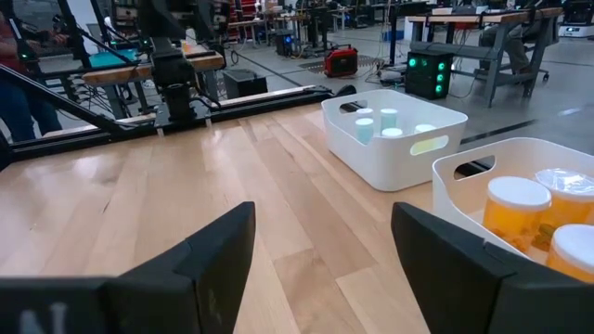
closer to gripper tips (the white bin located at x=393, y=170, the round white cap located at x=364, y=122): the white bin
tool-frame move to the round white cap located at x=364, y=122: right by 0.096 m / down by 0.043 m / forward by 0.374 m
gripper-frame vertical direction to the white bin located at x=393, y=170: down
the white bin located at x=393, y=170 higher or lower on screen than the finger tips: higher
